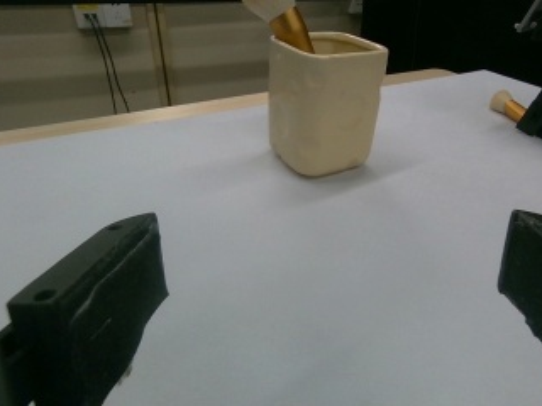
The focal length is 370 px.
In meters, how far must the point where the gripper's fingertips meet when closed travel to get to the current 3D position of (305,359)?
0.105

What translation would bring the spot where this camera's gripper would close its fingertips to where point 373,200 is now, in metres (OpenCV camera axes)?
(0.070, -0.010, 0.195)

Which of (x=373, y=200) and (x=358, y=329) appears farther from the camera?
(x=373, y=200)

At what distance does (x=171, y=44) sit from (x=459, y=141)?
1.291 meters

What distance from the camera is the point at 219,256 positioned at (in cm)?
25.1

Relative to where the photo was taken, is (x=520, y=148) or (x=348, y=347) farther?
(x=520, y=148)

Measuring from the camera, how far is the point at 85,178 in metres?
0.331

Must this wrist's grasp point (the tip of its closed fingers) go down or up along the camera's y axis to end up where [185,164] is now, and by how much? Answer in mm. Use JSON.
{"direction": "up", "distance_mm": 43}

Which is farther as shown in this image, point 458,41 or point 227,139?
point 458,41

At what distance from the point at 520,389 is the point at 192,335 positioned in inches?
6.67

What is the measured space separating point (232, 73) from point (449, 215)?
1.456m

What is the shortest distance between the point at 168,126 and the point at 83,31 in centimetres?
106.9

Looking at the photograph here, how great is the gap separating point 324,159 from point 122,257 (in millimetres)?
259

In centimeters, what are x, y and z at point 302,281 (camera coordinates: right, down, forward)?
(2.0, 5.0, 23.2)

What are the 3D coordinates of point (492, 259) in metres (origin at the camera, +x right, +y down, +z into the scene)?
(0.155, 0.040, 0.247)

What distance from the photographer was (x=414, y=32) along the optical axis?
55.23 inches

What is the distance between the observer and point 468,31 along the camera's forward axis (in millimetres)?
1173

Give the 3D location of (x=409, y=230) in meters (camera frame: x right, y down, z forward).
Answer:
(0.105, 0.021, 0.274)

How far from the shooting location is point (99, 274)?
0.070 metres

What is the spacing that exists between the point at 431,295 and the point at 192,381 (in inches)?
5.78

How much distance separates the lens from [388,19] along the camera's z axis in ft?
4.446

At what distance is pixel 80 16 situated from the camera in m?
1.210

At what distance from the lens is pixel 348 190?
320 mm

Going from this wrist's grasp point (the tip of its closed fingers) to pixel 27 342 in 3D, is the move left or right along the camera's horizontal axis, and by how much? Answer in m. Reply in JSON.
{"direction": "left", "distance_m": 0.056}

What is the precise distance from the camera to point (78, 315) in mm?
64

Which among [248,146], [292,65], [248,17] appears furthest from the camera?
[248,17]

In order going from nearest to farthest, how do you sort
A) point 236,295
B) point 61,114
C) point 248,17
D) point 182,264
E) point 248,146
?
1. point 236,295
2. point 182,264
3. point 248,146
4. point 61,114
5. point 248,17
